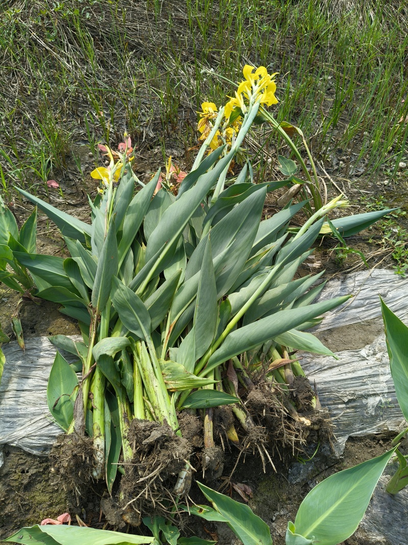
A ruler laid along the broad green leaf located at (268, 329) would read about 31 centimeters.
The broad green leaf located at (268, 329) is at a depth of 100 centimeters.
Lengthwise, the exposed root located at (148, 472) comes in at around 19 centimeters.
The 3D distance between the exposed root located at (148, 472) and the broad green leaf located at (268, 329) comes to 34 centimeters.
